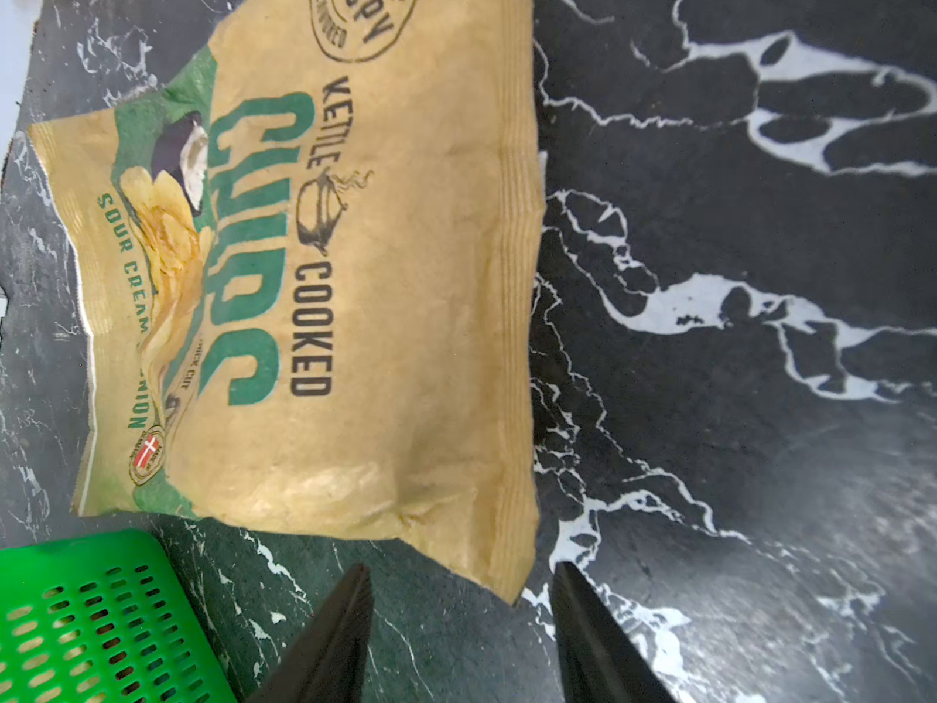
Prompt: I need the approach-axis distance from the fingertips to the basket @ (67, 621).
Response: ~4.8cm

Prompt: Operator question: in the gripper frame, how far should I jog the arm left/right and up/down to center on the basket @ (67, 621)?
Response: left 18.6cm, down 9.7cm

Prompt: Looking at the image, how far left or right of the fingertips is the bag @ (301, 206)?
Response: left 5.4cm

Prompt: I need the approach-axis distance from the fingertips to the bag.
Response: ~7.3cm

